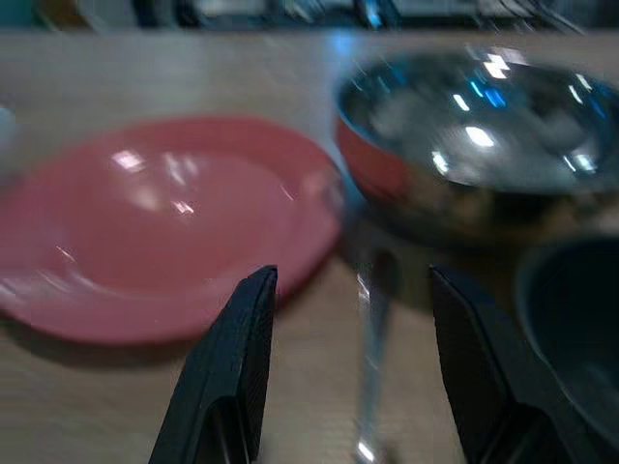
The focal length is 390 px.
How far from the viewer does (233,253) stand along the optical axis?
0.713 ft

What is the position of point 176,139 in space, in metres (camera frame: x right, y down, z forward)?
(-0.098, -0.064, 0.292)

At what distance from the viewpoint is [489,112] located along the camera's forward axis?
25.2cm

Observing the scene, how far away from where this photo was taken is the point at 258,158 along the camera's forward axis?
273mm

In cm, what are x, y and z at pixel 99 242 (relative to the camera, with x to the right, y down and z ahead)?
(-11.9, 0.9, 22.4)

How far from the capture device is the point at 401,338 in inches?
7.00

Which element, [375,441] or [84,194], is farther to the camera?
[84,194]

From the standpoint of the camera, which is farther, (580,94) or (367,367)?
(580,94)

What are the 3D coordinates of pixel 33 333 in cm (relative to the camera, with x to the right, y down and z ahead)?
(-12.5, 4.9, 17.9)

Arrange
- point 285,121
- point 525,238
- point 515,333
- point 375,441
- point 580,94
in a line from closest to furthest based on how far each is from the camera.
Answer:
point 515,333 → point 375,441 → point 525,238 → point 580,94 → point 285,121

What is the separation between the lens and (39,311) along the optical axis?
0.177m

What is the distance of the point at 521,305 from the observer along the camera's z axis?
0.484ft

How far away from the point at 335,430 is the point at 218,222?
137mm

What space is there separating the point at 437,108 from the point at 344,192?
3.19 inches

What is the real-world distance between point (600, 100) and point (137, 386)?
279 mm

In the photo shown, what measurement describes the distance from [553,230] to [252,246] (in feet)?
0.482

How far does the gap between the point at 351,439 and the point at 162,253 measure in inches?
5.47

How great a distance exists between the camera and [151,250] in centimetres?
22.2

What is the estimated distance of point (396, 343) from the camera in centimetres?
17.5

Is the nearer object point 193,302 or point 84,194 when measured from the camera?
point 193,302

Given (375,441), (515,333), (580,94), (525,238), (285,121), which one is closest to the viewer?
(515,333)

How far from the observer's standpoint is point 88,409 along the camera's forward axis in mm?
155
